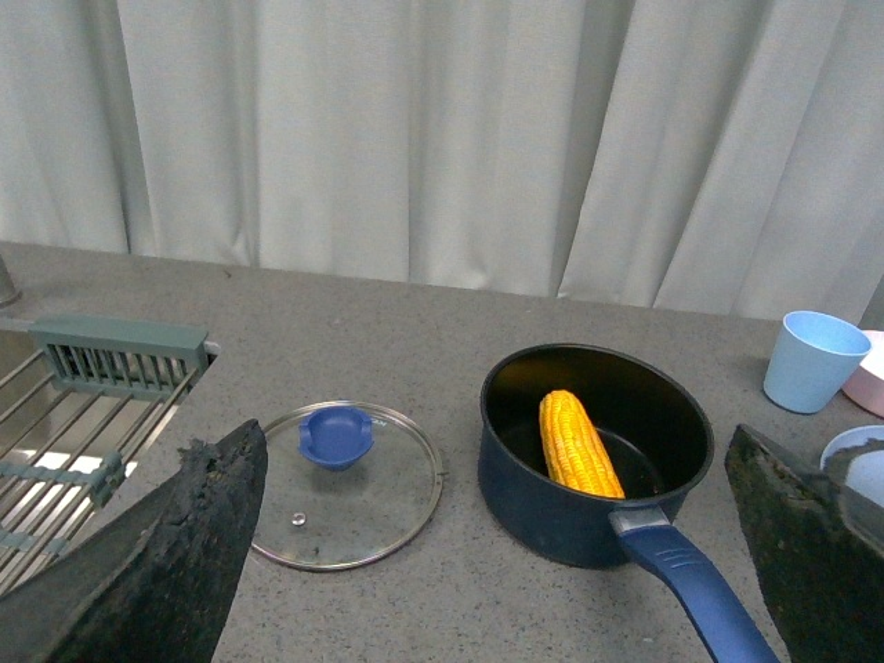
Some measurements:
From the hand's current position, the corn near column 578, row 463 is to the right.
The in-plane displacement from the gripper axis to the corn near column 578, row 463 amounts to 9.1 centimetres to the right and 21.4 centimetres down.
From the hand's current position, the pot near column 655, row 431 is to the right.
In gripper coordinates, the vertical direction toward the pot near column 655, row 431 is down.
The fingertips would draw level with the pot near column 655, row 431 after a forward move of 28.7 centimetres.
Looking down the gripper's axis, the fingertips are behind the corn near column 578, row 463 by 22.6 centimetres.
